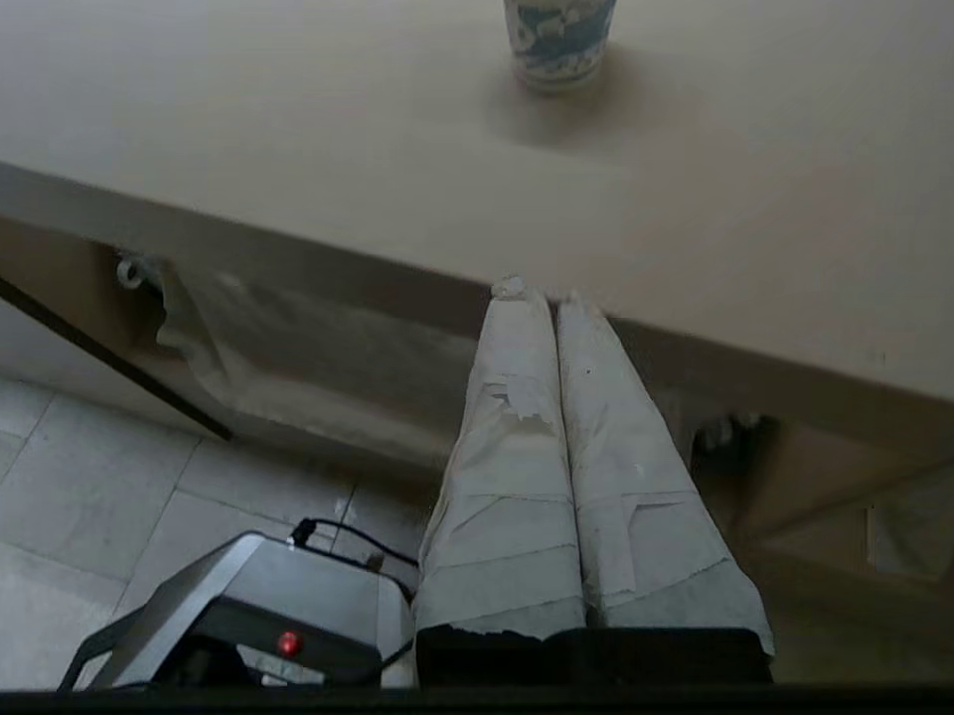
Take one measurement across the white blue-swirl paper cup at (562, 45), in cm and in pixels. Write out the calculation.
Real size ~ 5.2 cm
Opposite edges: (511, 45), (605, 45)
Apparent size = 605 - 511 = 94 px
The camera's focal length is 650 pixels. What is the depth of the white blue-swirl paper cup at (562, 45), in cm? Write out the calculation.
Depth = focal length * real size / apparent size = 650 * 5.2 / 94 = 36.0 cm
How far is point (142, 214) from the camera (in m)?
0.374
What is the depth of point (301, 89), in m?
0.375
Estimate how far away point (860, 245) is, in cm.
32.0
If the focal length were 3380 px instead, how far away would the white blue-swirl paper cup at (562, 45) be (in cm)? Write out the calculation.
Depth = focal length * real size / apparent size = 3380 * 5.2 / 94 = 187.0 cm
